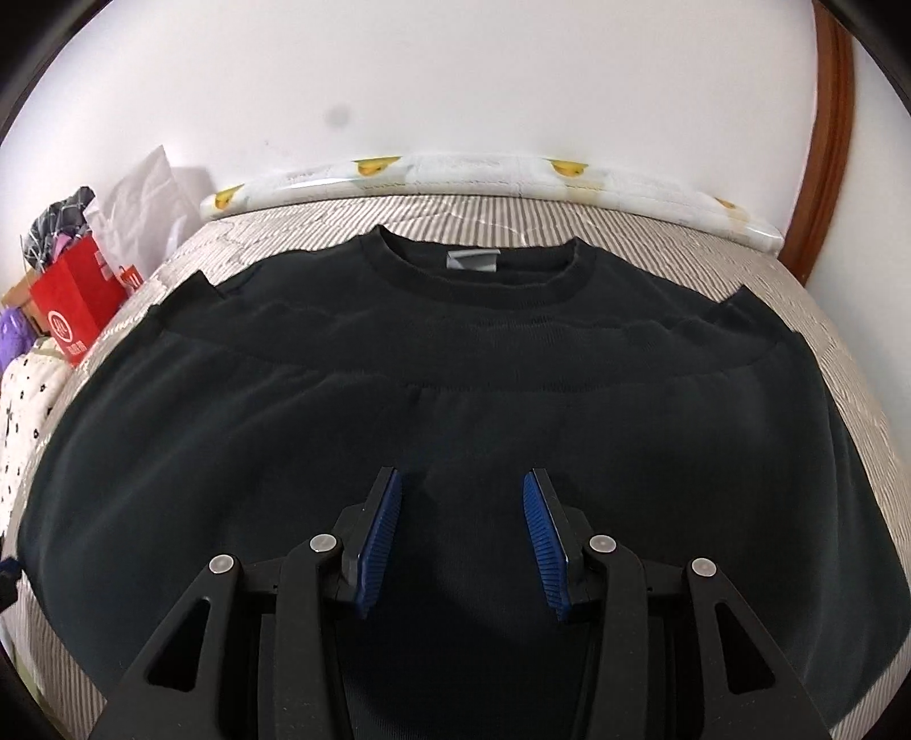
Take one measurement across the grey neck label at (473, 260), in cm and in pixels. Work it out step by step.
Physical size ≈ 3.7 cm
Edges: (446, 260), (496, 260)
Apparent size = 496 − 446 = 50 px
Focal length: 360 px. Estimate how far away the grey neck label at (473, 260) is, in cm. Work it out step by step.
Distance = focal length × physical size ÷ apparent size = 360 × 3.7 ÷ 50 = 26.6 cm
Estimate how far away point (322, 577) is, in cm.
6.7
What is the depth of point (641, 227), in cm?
34.1
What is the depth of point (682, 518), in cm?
11.6
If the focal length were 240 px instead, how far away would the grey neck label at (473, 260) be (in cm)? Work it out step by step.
Distance = focal length × physical size ÷ apparent size = 240 × 3.7 ÷ 50 = 17.8 cm
